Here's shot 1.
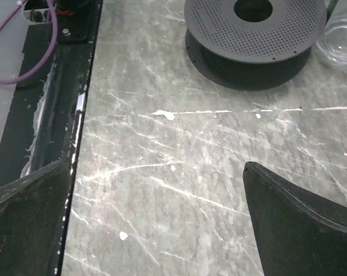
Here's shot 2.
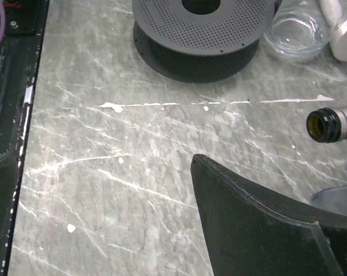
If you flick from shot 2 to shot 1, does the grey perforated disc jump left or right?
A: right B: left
A
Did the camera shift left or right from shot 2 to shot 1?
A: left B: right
A
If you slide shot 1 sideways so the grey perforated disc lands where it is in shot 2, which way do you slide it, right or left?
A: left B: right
A
